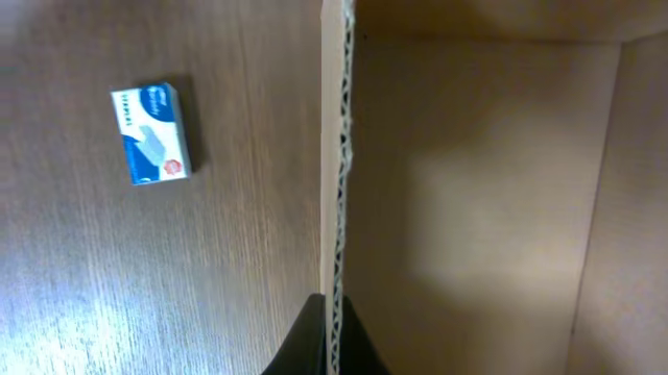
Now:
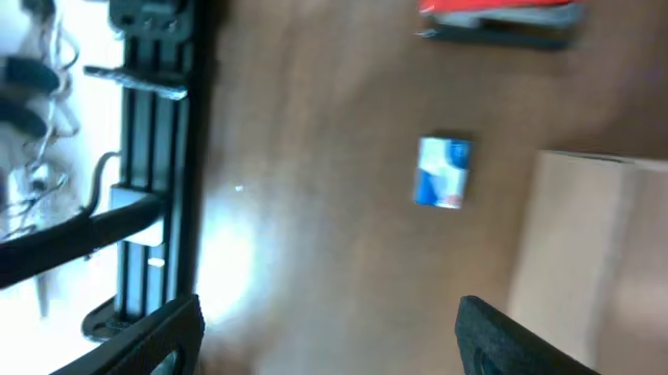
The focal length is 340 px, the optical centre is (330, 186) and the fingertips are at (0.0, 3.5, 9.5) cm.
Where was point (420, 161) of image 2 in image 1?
[120, 125]
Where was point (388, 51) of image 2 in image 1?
out of view
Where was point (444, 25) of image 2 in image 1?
out of view
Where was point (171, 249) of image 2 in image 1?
out of view
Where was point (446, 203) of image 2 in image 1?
[168, 173]
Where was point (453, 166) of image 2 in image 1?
[161, 119]
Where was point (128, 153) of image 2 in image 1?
out of view
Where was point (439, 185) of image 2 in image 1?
[154, 151]
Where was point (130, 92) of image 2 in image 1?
out of view
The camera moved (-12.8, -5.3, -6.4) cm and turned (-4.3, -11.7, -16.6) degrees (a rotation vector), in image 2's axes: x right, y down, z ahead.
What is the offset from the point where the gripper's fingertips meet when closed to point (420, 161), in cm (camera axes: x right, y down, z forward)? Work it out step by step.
In image 1: (120, 125)
Lens distortion: small
Corrected for the turn = (120, 125) rotated by (4.3, 11.7, 16.6) degrees = (229, 61)
Parallax in x = 229 - 420 = -191 px
Pixels from centre = 229 - 330 = -101 px
Depth = (focal length * move right - pixels from centre * move ahead) / parallax = (340 * (-12.8) - (-101) * (-6.4)) / (-191) = (-4352 - 646.4) / (-191) = -4998.4 / (-191) = 26.2 cm
Right of the camera = (x - centre x) * depth / focal length = (420 - 330) * 26.2 / 340 = 6.9 cm
Down from the camera = (y - centre y) * depth / focal length = (161 - 186) * 26.2 / 340 = -1.9 cm
From the fingertips = (right, down, depth) - fingertips = (6.9, -1.9, 26.2) - (0.0, 3.5, 9.5) = (6.9, -5.4, 16.7) cm
Between the fingers? no
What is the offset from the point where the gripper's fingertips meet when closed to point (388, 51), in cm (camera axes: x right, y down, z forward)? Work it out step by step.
In image 1: out of view, so can't triangulate
Depth by eye ≈ 25.9 cm
Right of the camera = (x - centre x) * depth / focal length = (388 - 330) * 25.9 / 340 = 4.4 cm
Down from the camera = (y - centre y) * depth / focal length = (51 - 186) * 25.9 / 340 = -10.3 cm
From the fingertips = (right, down, depth) - fingertips = (4.4, -10.3, 25.9) - (0.0, 3.5, 9.5) = (4.4, -13.8, 16.4) cm
Between the fingers? no
